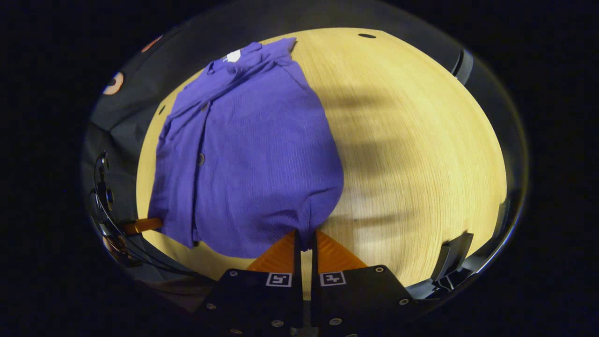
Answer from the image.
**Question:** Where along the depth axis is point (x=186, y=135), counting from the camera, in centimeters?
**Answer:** 21.6 centimeters

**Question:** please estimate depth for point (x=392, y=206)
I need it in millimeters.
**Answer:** 130 millimeters

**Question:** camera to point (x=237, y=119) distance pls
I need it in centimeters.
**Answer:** 19.1 centimeters

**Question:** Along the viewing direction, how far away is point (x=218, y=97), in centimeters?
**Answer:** 21.8 centimeters

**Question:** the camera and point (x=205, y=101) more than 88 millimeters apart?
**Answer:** Yes

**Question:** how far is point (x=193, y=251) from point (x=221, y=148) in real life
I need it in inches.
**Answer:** 8.0 inches

